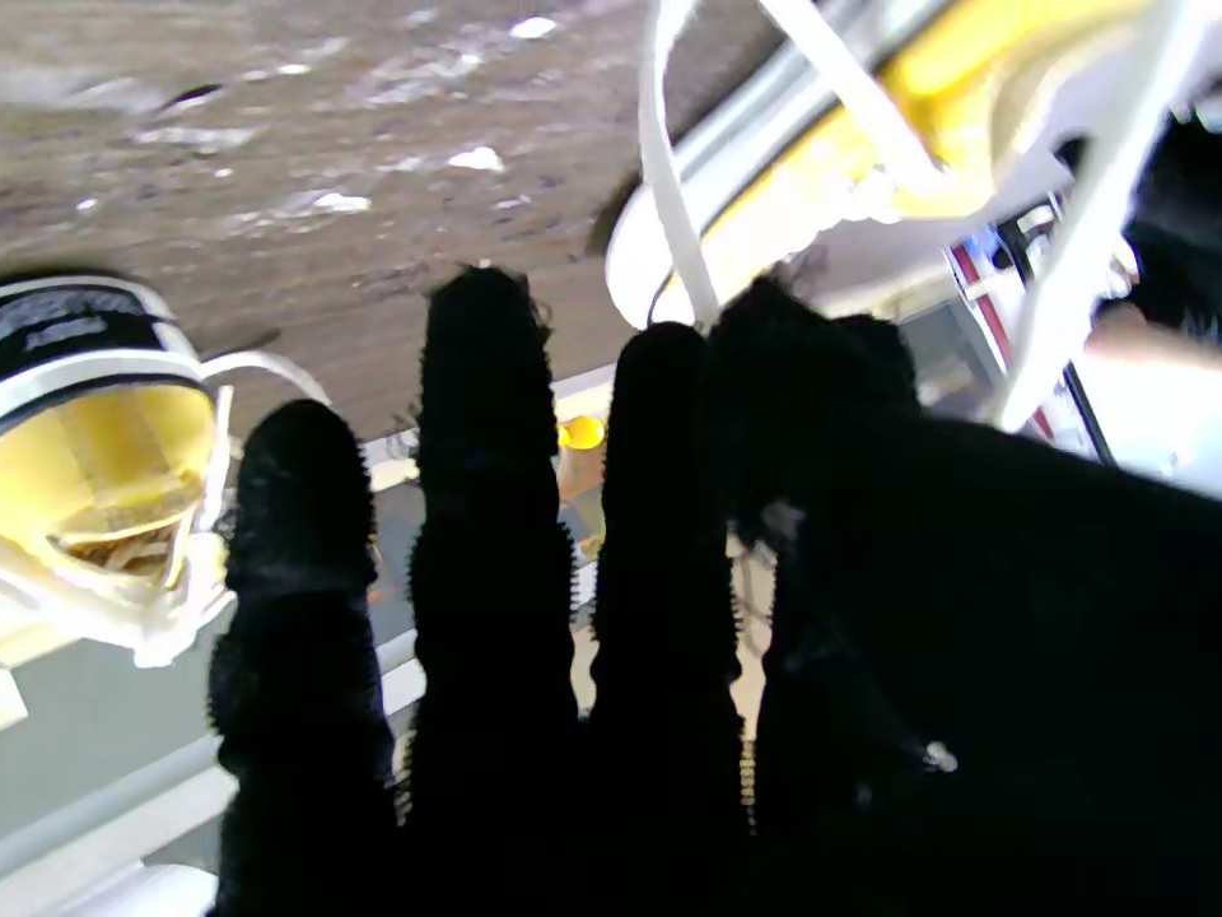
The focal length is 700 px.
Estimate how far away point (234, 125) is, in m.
0.148
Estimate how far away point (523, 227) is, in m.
0.260
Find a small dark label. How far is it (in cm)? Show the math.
Pixel: (52, 322)
Endpoints: (49, 288), (63, 355)
Size in pixels = √((63 − 49)² + (355 − 288)²) = 68 px
Real size ≈ 1.7 cm
Distance from the camera = focal length × real size / size in pixels = 700 × 1.7 / 68 = 17.5 cm
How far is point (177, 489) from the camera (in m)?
0.184
